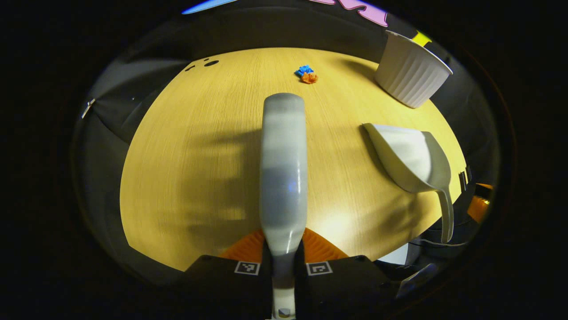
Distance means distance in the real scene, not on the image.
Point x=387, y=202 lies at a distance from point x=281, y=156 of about 19.1 cm.
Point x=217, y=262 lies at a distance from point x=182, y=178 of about 15.8 cm.
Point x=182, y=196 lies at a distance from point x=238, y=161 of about 10.2 cm.
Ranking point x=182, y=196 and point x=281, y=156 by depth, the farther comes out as point x=182, y=196.
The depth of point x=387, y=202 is 16.8 cm.
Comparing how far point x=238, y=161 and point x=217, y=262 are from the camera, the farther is point x=238, y=161.
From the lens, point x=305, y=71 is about 26.1 cm away.
